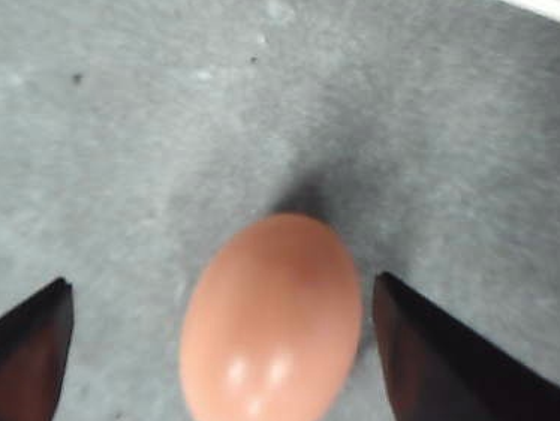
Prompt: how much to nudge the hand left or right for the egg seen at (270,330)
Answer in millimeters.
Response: Right by 10 mm.

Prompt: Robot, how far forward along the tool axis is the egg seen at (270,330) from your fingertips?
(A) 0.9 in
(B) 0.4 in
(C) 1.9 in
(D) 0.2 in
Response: A

